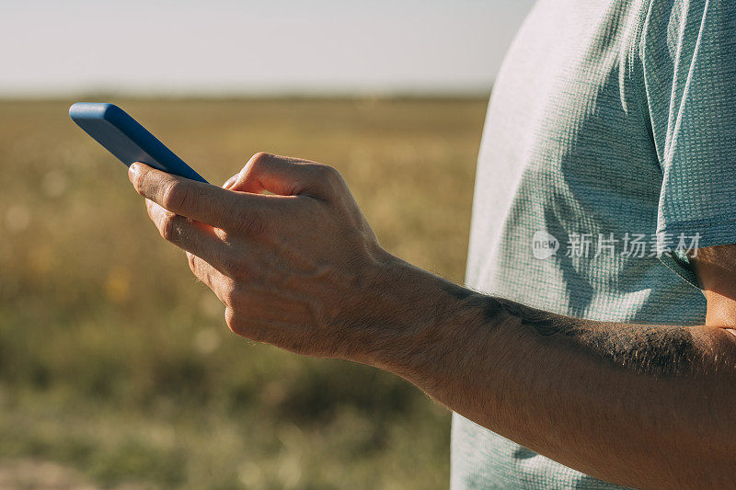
depth from camera for the blue phone case at (128, 139)
A rough figure will do. 64 centimeters.
How far is pixel (381, 349) away from the blue phone case at (128, 139)? A rough figure will do. 20 centimeters.
Determine the distance from pixel (672, 405) to pixel (530, 205). A rough figure will do. 20 centimeters.
Find out if pixel (672, 405) is farther than 40 centimeters from the camera
(Y/N) Y.
Please report the distance between the lens and pixel (530, 205). A rough figure will do. 75 centimeters.
Compute the depth of pixel (381, 349) in camera coordinates. A rough figure will do. 65 centimeters.
